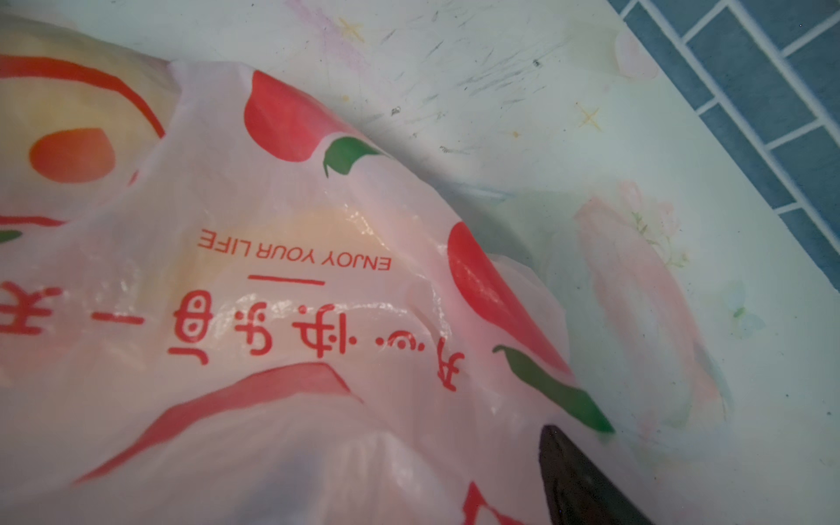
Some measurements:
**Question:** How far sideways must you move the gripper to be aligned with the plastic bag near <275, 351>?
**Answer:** 7.4 centimetres left

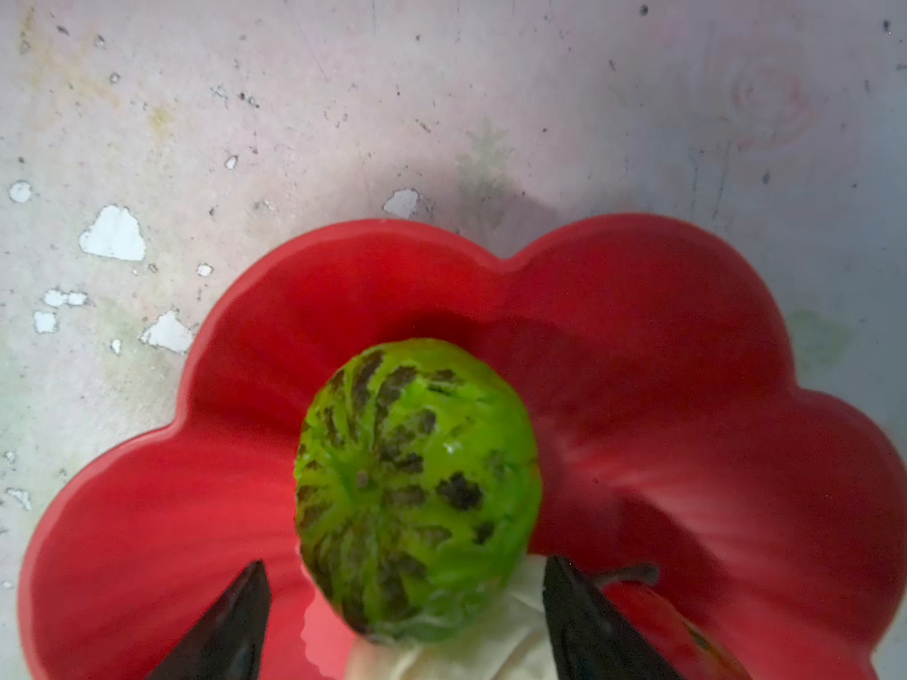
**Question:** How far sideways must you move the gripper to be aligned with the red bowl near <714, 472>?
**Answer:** 11.1 centimetres right

